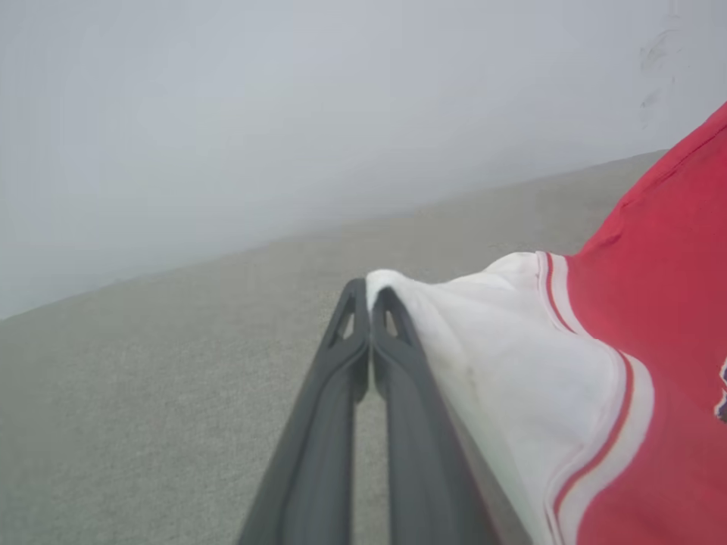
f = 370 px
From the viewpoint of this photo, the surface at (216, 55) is 46.2 cm away.
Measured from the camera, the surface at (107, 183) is 52.1 cm away.
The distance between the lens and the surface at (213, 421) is 26.1 cm.
